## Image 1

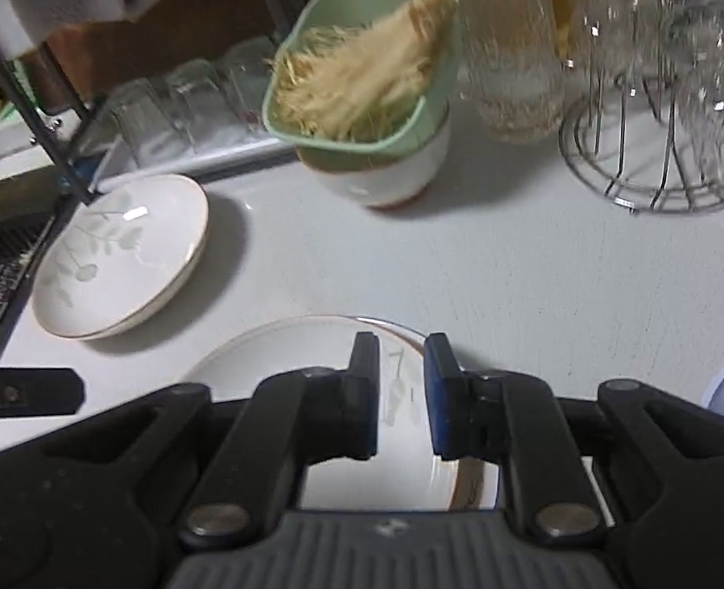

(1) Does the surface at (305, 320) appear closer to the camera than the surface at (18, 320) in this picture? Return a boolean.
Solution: true
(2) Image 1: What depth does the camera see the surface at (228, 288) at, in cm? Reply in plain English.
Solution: The image puts the surface at (228, 288) at a depth of 45.7 centimeters.
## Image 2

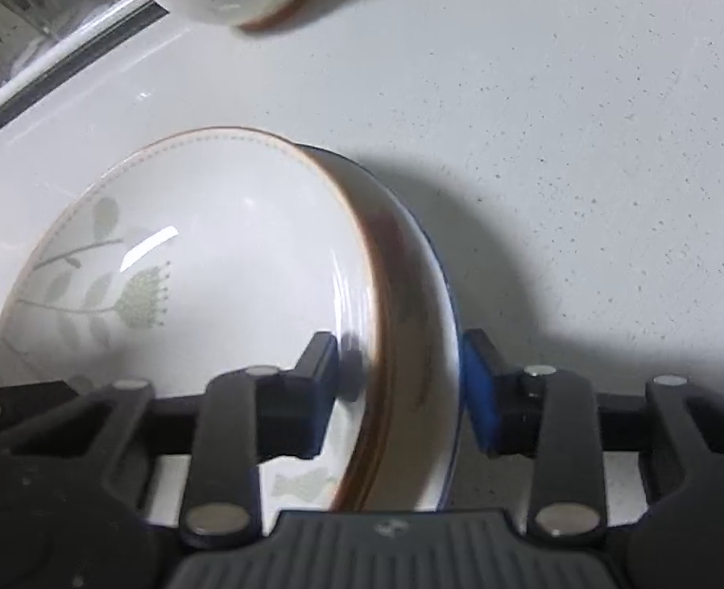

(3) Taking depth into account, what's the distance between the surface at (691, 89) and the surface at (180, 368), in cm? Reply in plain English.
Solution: distance from the surface at (691, 89) to the surface at (180, 368) is roughly 21.9 centimeters
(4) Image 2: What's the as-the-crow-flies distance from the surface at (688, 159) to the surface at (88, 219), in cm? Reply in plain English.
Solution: A straight line from the surface at (688, 159) to the surface at (88, 219) would be 22.6 centimeters long.
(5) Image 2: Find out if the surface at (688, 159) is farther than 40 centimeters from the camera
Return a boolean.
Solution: false
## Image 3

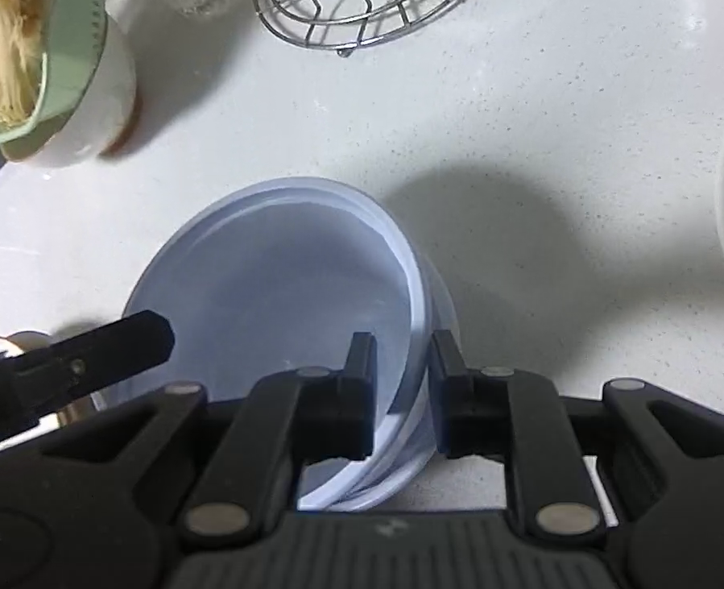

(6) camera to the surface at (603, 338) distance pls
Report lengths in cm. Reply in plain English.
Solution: The distance from the camera to the surface at (603, 338) is 22.0 centimeters.
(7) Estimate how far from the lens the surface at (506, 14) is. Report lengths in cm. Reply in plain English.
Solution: The surface at (506, 14) lies at roughly 26.8 centimeters from the camera.
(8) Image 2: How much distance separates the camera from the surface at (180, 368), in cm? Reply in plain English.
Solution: The z-distance from the camera to the surface at (180, 368) is 20.9 centimeters.
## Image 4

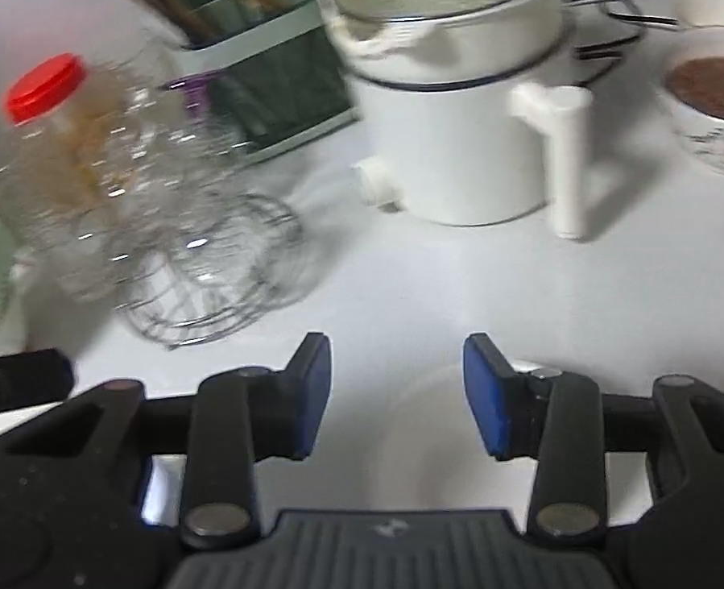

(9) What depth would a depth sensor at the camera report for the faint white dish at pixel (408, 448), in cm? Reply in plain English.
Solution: The faint white dish at pixel (408, 448) appears at a camera distance of 32.2 centimeters.
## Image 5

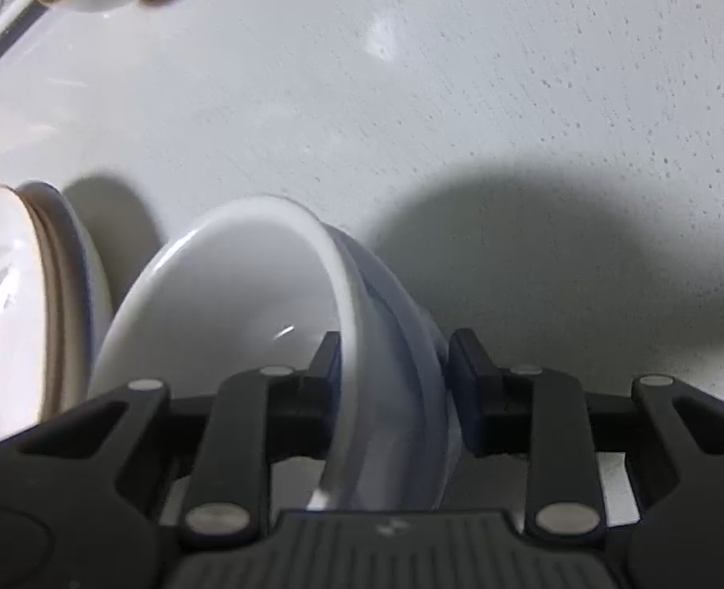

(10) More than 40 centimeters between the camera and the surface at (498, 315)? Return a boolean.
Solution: false
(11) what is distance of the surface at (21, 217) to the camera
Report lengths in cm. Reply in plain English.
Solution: The range from the camera to the surface at (21, 217) is 30.1 centimeters.
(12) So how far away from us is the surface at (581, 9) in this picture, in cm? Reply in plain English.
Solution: In camera coordinates, the surface at (581, 9) has a depth of 19.2 centimeters.
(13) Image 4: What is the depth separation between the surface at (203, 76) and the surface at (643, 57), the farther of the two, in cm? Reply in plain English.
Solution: The depth offset of the surface at (643, 57) relative to the surface at (203, 76) is 8.2 centimeters.
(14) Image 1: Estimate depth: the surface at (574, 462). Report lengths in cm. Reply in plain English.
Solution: The camera sees the surface at (574, 462) at a depth of 7.0 centimeters.
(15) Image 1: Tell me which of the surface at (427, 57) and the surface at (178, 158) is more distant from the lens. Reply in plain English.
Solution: Between the surface at (427, 57) and the surface at (178, 158), the one lying at greater depth is the surface at (178, 158).
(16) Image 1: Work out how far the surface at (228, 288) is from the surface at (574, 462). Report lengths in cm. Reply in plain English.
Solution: Measured in 3D, the distance from the surface at (228, 288) to the surface at (574, 462) is 40.9 centimeters.
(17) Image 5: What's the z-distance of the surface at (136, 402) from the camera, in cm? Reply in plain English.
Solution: Measured from the camera, the surface at (136, 402) is 8.8 centimeters away.
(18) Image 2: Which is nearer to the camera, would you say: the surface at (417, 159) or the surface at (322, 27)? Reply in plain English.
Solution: For the surface at (417, 159) versus the surface at (322, 27), closer to the camera is the surface at (417, 159).
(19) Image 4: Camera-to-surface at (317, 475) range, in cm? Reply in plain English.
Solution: The range from the camera to the surface at (317, 475) is 35.2 centimeters.
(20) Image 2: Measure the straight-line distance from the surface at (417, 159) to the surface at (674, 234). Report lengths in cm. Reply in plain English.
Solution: distance from the surface at (417, 159) to the surface at (674, 234) is roughly 10.6 centimeters
